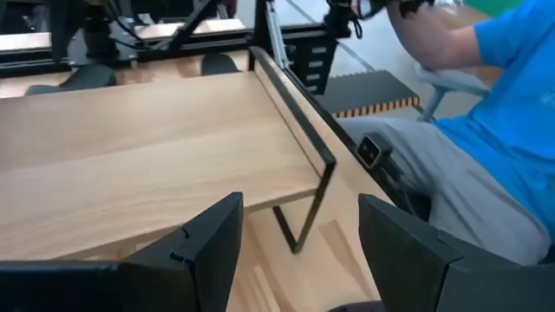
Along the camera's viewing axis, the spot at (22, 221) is 8in out.
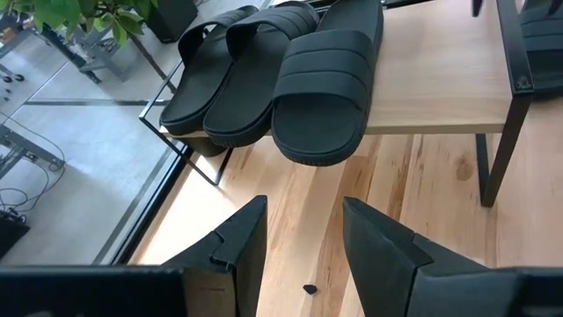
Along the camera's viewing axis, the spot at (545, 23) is 17in out.
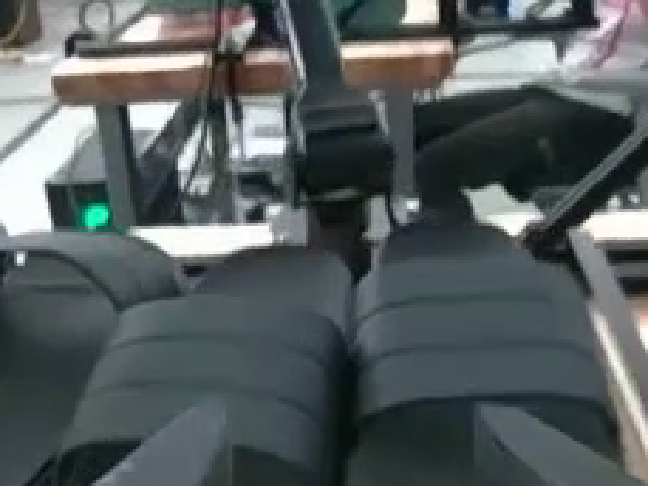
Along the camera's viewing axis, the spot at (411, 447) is 12in out.
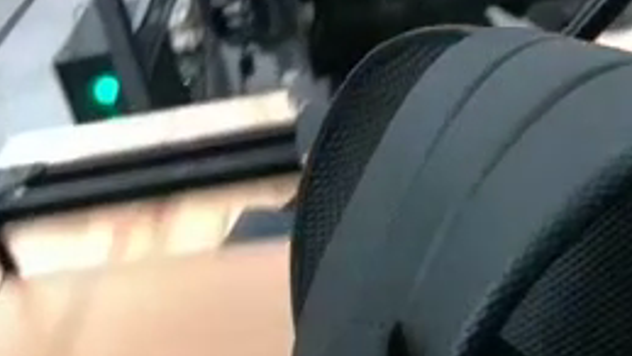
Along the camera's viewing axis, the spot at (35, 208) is 30in out.
